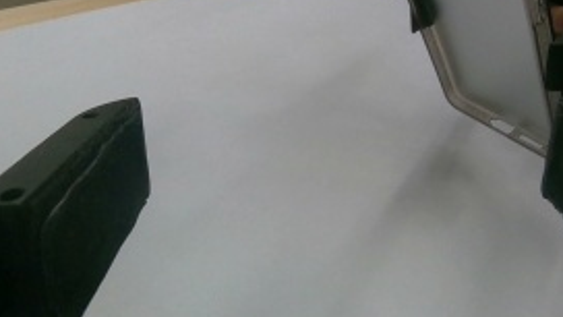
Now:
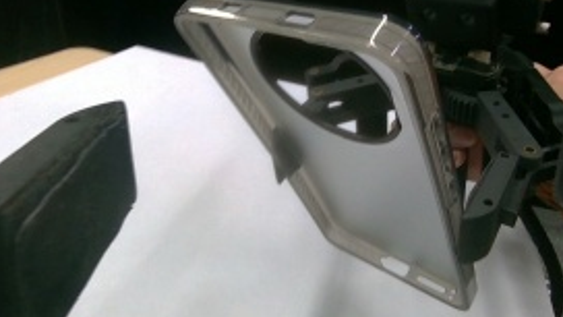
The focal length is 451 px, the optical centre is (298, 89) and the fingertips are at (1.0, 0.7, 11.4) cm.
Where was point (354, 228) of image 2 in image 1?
[473, 95]
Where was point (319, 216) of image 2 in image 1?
[445, 80]
